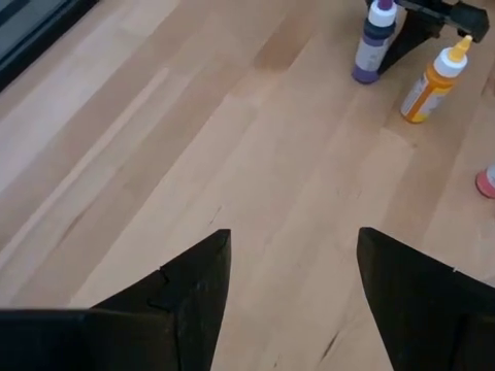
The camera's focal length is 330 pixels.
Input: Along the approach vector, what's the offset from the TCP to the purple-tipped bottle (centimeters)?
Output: 29.5
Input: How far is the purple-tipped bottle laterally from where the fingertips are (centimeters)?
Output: right by 11.1
